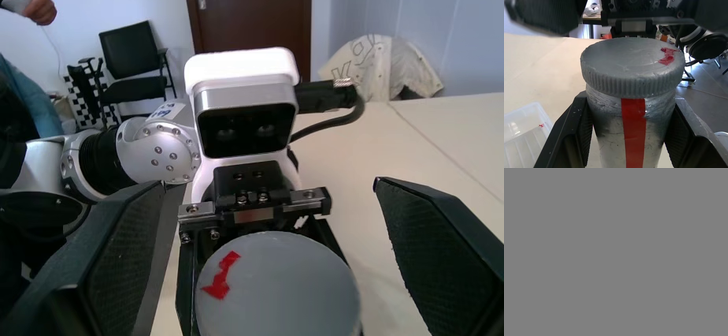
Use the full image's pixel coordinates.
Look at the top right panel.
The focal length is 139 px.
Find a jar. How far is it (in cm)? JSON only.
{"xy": [631, 135], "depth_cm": 6.5}
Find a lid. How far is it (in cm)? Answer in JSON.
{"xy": [631, 66], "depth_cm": 5.7}
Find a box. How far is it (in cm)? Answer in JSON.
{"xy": [523, 136], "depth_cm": 21.8}
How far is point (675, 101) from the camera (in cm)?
7.2
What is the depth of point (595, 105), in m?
0.066
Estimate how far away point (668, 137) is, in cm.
7.7
